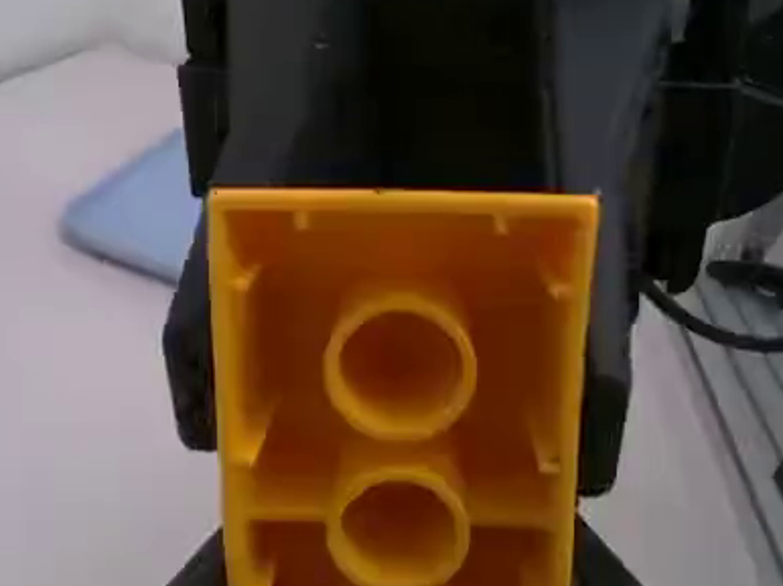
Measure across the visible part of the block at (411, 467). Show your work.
Actual size ≈ 3.4 cm
Endpoints: (222, 467), (575, 467)
Apparent size = 575 - 222 = 353 px
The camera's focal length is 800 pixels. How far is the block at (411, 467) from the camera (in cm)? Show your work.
Depth = focal length * actual size / apparent size = 800 * 3.4 / 353 = 7.7 cm
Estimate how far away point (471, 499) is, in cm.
7.8
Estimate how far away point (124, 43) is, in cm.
93.0
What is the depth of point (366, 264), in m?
0.08
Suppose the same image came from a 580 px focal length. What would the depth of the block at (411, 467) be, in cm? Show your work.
Depth = focal length * actual size / apparent size = 580 * 3.4 / 353 = 5.6 cm
